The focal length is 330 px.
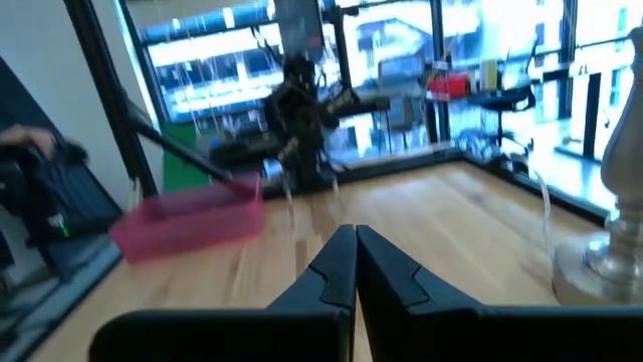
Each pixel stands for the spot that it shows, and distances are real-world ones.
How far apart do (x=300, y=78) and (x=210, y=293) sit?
15.41 inches

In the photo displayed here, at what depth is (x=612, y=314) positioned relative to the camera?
35 mm

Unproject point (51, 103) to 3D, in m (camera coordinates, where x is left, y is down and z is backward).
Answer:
(2.211, -0.623, -2.582)

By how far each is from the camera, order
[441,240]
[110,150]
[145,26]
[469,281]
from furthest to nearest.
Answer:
[145,26], [110,150], [441,240], [469,281]

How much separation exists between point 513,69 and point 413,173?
311.0 centimetres

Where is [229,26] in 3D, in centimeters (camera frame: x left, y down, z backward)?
(98.2, -153.7, -323.6)

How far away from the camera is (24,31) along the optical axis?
96.30 inches

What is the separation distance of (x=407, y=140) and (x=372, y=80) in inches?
31.03

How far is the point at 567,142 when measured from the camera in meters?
3.332

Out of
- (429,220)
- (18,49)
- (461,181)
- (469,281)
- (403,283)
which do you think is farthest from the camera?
(18,49)

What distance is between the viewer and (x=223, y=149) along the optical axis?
1037 mm

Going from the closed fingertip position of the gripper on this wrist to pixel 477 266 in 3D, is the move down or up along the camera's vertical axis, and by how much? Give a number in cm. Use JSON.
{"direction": "down", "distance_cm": 8.6}

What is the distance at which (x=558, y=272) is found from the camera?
32.7 cm

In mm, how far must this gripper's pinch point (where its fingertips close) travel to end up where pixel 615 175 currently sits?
284

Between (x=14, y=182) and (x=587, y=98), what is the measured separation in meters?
3.627

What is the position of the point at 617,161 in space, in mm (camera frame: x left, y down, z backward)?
(-240, -16, -268)

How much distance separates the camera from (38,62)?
2.513 metres

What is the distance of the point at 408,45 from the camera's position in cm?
344.3

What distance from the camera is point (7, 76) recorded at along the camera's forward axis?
211.8 cm

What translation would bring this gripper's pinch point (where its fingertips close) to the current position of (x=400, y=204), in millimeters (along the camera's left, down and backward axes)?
(-123, 25, -496)

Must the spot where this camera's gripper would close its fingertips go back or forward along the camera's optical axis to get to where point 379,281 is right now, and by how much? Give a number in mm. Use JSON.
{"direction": "back", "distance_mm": 36}

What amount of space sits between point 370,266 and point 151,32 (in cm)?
387.4

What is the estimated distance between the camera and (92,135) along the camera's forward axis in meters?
2.801

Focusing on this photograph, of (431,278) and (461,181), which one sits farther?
(461,181)

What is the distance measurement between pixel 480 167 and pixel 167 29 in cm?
346.9

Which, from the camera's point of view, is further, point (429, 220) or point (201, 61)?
point (201, 61)

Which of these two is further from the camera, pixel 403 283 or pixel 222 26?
pixel 222 26
